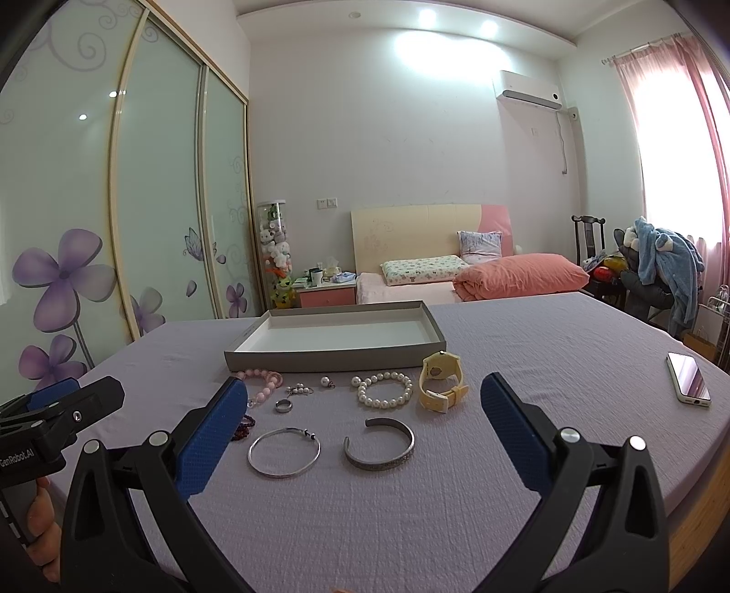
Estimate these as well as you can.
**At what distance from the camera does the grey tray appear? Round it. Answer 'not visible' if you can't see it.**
The grey tray has a depth from the camera of 0.4 meters.

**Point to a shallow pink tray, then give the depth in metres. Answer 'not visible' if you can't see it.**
not visible

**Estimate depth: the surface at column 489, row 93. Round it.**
The distance between the lens and the surface at column 489, row 93 is 2.1 meters.

